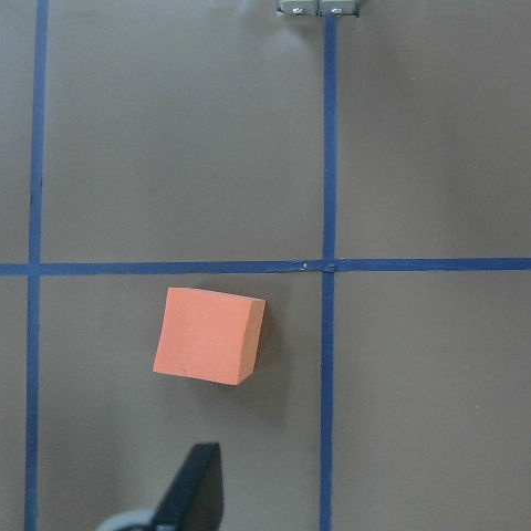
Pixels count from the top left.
Operator: For alignment with the orange block, is a rightward move of the end effector required?
Robot: No
Operator: How much does the wrist need to advance for the fingertips to be even with the orange block? Measure in centimeters. Just the number.
Robot: 19.5
